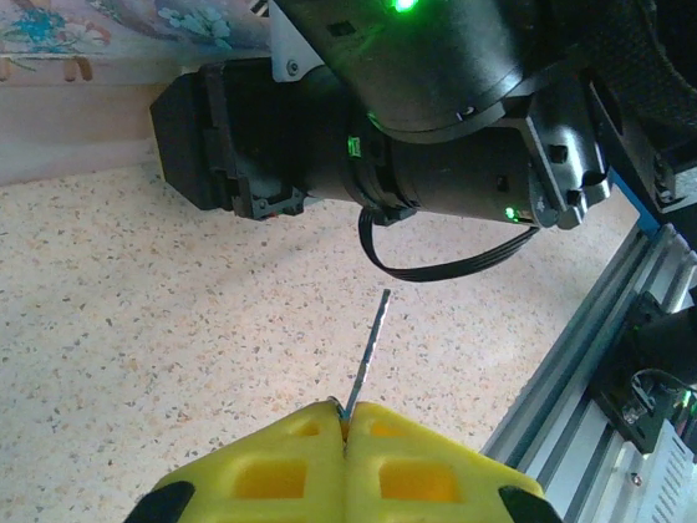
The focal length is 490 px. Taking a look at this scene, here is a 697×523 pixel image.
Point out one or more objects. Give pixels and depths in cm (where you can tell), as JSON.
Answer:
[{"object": "metal rail", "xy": [614, 329], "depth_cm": 47.6}, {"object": "key", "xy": [367, 351]}]

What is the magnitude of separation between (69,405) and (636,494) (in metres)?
0.40

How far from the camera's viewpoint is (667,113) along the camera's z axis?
0.12 metres

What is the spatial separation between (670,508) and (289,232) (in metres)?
0.37

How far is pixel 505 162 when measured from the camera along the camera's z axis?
0.14 metres

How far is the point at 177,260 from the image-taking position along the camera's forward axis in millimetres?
269

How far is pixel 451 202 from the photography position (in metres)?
0.16

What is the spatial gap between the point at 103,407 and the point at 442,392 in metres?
0.21

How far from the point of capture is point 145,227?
0.881 feet

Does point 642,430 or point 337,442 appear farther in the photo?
point 642,430

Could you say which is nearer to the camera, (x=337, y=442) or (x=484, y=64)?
(x=337, y=442)

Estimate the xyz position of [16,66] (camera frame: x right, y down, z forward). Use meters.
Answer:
(-0.135, -0.079, 0.191)

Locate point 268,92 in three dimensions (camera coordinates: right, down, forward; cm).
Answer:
(-3.2, -6.7, 18.9)

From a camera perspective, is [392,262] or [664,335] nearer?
[392,262]

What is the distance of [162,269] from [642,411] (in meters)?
0.40

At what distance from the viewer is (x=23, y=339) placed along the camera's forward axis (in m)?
0.21

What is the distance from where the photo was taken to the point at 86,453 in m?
0.20

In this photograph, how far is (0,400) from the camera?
0.648 ft
